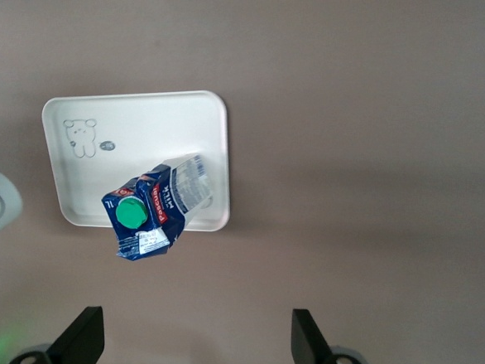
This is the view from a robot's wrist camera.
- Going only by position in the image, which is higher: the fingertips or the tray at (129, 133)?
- The tray at (129, 133) is higher in the image.
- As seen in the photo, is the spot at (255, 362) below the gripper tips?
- Yes.
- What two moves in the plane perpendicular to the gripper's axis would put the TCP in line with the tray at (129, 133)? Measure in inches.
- It's 5.3 inches left and 5.0 inches up in the gripper's frame.
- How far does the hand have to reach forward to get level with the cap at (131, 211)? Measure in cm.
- Something like 18.9 centimetres.
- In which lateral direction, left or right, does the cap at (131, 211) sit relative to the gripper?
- Left for the cap at (131, 211).
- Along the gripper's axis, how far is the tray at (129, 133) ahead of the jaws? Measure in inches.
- Looks like 14.6 inches.
